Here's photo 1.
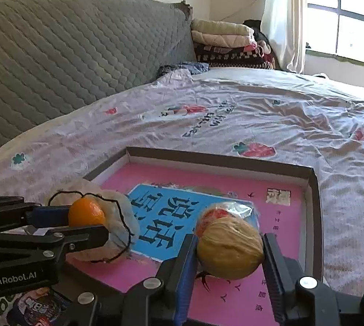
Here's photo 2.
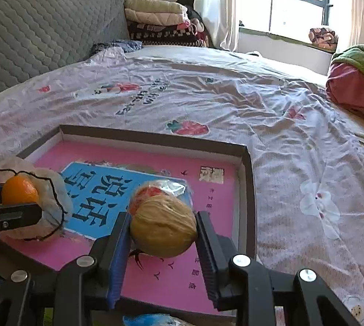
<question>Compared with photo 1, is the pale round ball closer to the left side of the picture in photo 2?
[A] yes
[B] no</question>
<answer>A</answer>
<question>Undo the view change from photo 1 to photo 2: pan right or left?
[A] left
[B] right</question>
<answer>A</answer>
